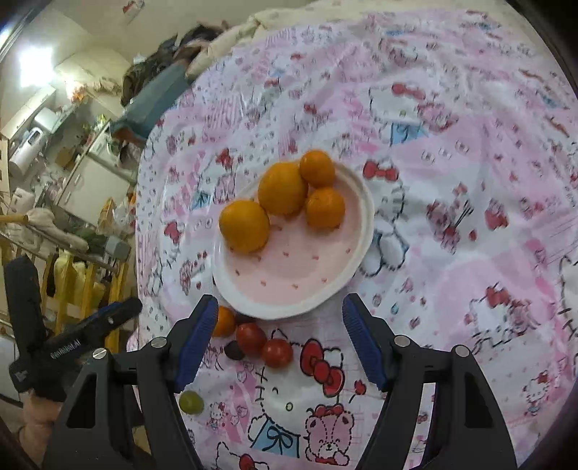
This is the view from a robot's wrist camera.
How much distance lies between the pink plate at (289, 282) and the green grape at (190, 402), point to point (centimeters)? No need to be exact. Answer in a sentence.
The segment joining the pink plate at (289, 282) and the green grape at (190, 402) has a length of 19 cm.

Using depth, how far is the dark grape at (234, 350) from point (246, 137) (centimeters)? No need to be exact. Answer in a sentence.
Point (246, 137) lies at a distance from the dark grape at (234, 350) of about 35 cm.

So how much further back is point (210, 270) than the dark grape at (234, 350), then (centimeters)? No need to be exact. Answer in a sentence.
Point (210, 270) is more remote from the camera than the dark grape at (234, 350) by 7 cm.

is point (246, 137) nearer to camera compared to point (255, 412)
nope

